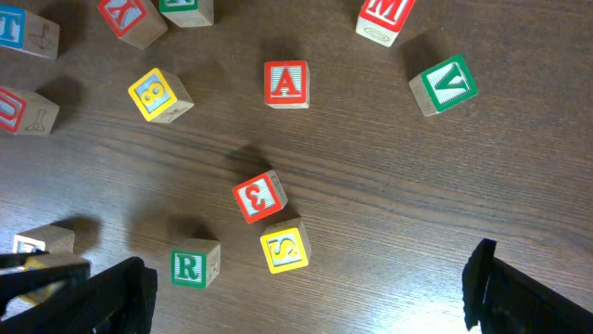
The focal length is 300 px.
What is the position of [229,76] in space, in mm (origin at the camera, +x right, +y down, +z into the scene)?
(-54, -75, 250)

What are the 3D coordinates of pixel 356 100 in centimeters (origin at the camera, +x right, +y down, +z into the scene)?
(5.0, -5.2, 24.0)

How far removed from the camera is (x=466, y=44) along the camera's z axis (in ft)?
0.742

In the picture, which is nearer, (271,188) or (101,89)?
(271,188)

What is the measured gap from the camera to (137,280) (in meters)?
0.084

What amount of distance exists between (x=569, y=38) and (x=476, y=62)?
0.212 feet

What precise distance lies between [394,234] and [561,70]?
0.173 meters

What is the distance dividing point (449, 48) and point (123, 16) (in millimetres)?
248

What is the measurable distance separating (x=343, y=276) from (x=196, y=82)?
20.6 cm

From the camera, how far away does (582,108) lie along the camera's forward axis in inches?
8.70

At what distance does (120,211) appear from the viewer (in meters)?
0.274

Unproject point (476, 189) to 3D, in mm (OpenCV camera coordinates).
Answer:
(143, 18, 234)

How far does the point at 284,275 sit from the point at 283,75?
0.165 m

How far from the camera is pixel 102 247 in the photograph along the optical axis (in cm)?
28.0

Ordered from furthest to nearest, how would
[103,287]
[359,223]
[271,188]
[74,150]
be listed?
[74,150] > [359,223] > [271,188] > [103,287]

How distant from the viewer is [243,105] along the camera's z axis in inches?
9.88

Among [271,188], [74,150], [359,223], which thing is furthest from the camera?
[74,150]

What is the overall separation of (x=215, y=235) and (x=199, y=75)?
13.8 centimetres

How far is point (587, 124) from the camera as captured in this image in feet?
0.726

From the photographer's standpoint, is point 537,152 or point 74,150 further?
point 74,150

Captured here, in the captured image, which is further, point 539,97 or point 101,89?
point 101,89

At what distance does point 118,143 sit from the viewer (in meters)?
0.268

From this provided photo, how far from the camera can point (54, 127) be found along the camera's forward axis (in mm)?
274
